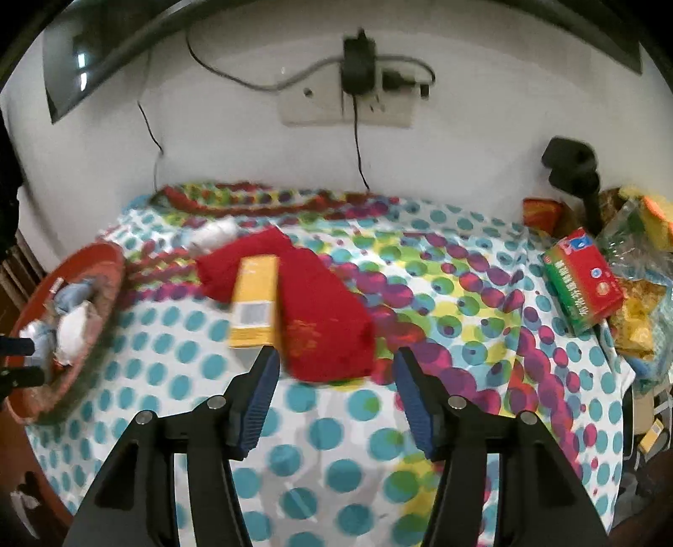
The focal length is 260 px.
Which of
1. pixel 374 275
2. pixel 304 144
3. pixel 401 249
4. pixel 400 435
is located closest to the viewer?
pixel 400 435

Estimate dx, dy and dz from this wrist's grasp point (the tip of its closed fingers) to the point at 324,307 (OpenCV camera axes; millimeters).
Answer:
(-9, -22, 43)

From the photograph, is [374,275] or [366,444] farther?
[374,275]

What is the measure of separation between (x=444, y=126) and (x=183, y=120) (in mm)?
397

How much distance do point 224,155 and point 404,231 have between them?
0.303 metres

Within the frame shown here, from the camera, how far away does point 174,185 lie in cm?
37.8

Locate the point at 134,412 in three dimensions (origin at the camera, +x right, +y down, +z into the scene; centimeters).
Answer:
(-18.3, 11.5, 16.0)

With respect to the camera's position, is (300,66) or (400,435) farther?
(300,66)

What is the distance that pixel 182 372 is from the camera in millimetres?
193

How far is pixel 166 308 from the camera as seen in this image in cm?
24.4

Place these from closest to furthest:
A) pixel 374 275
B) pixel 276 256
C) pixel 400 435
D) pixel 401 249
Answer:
pixel 400 435 → pixel 276 256 → pixel 374 275 → pixel 401 249

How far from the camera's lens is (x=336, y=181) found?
1.169ft

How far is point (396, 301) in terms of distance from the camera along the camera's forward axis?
236mm

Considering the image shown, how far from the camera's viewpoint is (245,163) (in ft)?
1.175

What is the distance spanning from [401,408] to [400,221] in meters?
0.228

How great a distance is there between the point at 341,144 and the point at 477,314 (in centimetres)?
26.9

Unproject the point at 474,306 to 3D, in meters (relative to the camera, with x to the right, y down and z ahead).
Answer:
(0.134, 0.020, 0.225)

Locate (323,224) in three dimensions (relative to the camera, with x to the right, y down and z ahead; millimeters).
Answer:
(-15, -77, 321)

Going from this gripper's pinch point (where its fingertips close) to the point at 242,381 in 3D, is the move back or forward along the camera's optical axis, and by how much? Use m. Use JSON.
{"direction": "back", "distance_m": 0.043}

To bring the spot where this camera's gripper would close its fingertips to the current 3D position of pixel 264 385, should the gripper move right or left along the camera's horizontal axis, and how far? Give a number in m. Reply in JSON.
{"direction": "left", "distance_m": 0.029}

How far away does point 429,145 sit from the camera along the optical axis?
0.939ft

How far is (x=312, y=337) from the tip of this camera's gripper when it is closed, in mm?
40

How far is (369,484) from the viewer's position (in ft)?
0.434

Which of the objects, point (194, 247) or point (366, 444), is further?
point (194, 247)

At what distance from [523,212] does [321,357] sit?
0.367 m

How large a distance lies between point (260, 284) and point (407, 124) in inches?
10.29

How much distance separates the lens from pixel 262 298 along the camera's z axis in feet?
0.592
